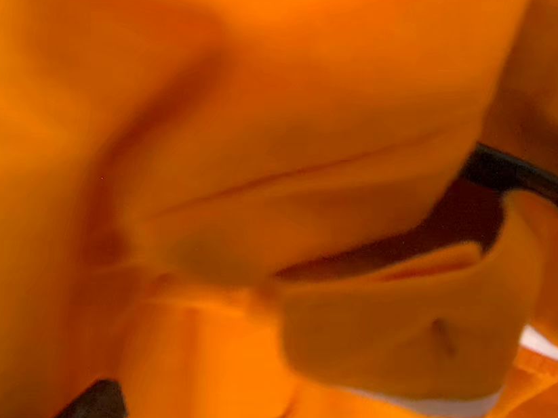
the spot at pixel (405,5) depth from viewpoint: 8.7 centimeters
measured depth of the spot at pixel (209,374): 15.6 centimeters
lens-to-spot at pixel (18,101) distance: 7.7 centimeters
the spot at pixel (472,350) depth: 9.7 centimeters
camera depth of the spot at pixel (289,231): 9.0 centimeters
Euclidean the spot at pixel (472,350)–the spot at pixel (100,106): 8.5 centimeters
